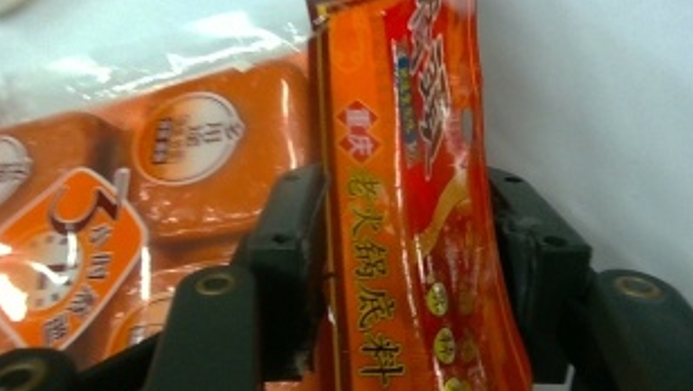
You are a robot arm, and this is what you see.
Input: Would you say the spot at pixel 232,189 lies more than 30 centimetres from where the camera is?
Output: no
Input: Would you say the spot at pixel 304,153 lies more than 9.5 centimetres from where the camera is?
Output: yes
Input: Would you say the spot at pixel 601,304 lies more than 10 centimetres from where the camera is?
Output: no
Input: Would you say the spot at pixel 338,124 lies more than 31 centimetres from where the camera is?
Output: no
